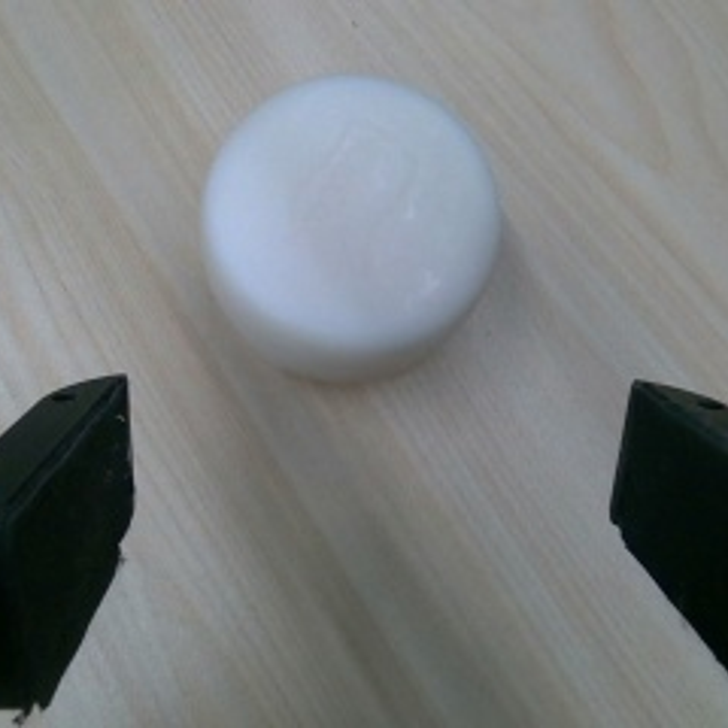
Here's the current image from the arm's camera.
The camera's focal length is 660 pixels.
- the round white soap bar at <353, 222> depth value (millimetres): 135
